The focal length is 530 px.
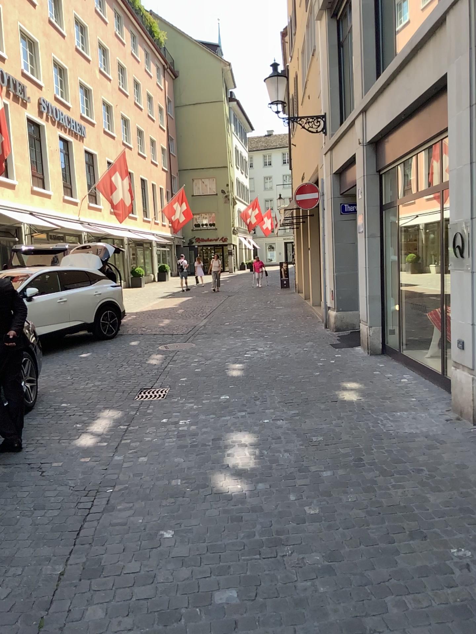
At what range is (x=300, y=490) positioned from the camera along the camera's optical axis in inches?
140

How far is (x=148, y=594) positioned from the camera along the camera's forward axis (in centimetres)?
256

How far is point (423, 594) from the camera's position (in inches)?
94.2

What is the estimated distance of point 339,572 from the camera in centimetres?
261

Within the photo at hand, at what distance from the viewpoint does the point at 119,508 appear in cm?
347

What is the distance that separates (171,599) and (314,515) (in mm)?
1047

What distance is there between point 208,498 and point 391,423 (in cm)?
197

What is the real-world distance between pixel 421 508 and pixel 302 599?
43.6 inches

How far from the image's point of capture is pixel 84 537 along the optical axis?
123 inches

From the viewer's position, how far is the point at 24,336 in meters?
4.95

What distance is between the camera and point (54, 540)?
311 cm

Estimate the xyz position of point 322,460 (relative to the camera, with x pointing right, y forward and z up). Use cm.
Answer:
(63, 402, -111)

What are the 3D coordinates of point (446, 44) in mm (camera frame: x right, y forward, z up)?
(1783, 4547, 2330)

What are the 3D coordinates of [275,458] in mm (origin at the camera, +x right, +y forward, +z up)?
(284, 4141, -1122)

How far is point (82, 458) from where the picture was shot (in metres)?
4.35
